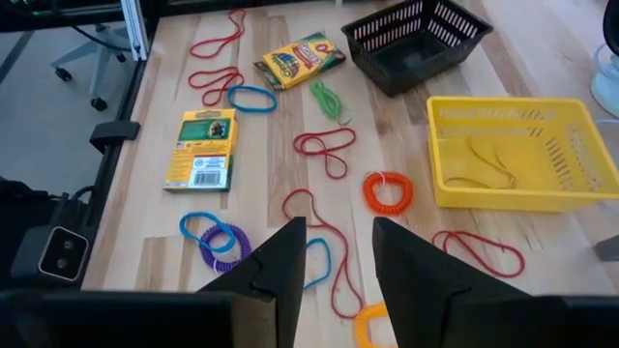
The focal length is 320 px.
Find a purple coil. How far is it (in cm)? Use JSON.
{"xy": [205, 251], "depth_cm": 31.5}
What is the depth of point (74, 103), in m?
1.674
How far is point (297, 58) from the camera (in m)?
0.444
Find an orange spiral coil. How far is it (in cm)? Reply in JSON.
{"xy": [381, 177], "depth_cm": 34.5}
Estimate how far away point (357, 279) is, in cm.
29.5
